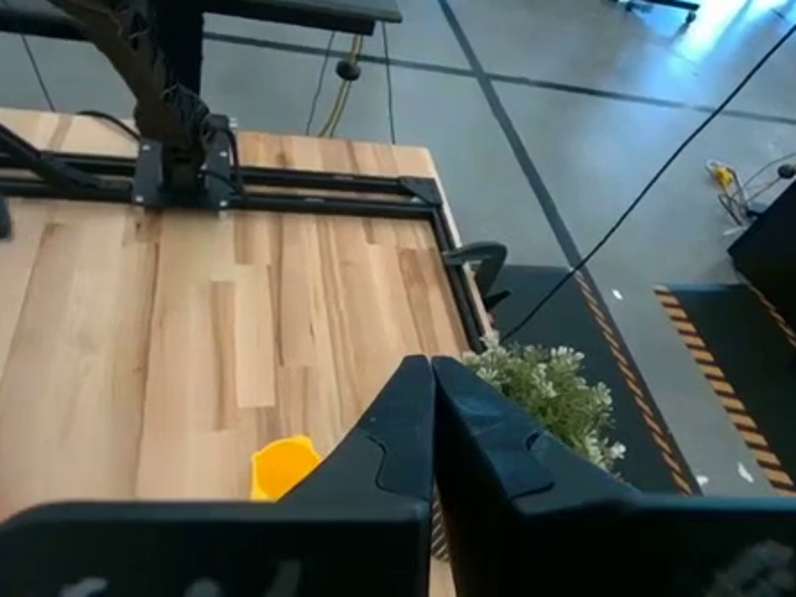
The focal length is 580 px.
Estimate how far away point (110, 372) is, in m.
0.62
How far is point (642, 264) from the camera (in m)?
2.41
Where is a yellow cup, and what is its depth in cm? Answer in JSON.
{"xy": [285, 461], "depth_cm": 57.2}
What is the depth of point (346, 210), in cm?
86.4
